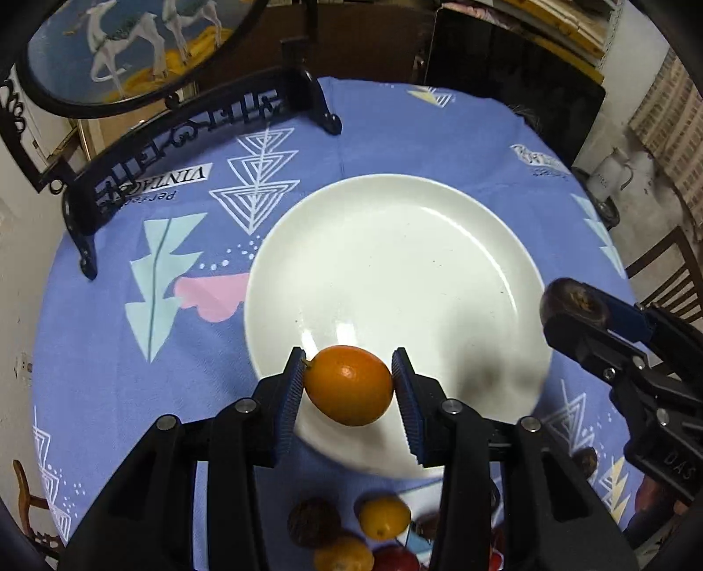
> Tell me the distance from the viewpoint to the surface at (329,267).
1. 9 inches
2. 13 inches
1
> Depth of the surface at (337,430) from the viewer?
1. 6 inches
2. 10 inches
1
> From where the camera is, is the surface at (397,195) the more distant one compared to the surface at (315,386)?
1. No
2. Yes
2
